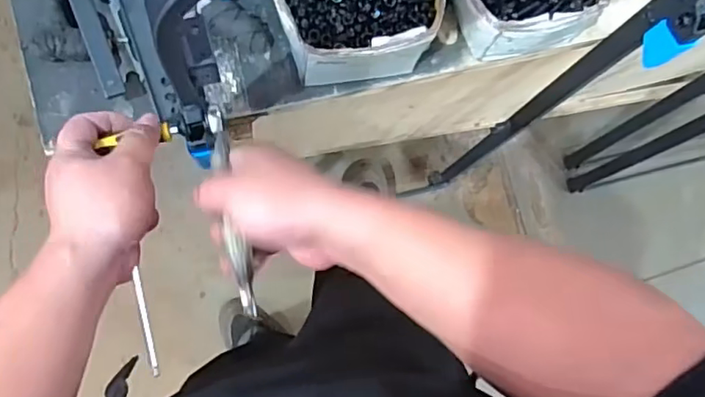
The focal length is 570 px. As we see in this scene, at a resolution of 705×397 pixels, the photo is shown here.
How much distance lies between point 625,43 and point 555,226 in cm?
88.5

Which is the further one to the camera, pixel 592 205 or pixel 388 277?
pixel 592 205

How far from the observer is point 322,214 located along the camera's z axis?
0.376m

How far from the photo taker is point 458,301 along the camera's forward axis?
35.1 cm

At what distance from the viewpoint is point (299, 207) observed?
37.9 cm

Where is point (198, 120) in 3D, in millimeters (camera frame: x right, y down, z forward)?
(-125, -63, 463)

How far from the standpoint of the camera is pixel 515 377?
1.161ft

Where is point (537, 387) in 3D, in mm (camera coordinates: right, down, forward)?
(111, 113, 346)

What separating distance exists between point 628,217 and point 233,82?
1.195 meters

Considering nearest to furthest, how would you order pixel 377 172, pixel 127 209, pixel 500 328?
pixel 500 328 < pixel 127 209 < pixel 377 172

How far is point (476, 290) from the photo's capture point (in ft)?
1.128

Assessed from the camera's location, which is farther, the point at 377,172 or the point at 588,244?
the point at 588,244

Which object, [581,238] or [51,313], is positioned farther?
[581,238]

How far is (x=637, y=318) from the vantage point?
1.038 ft

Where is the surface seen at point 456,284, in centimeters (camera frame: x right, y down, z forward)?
(6.3, 5.2, 34.9)

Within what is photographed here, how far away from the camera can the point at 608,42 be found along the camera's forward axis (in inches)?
26.96

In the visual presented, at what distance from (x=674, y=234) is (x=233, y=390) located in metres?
1.528

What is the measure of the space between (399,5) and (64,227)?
0.386 meters

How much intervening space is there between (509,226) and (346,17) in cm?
100.0

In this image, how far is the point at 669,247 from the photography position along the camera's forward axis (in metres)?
1.565

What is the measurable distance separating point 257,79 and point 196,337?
2.768 ft

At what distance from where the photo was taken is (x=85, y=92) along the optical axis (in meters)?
0.591

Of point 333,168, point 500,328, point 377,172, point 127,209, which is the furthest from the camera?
point 333,168
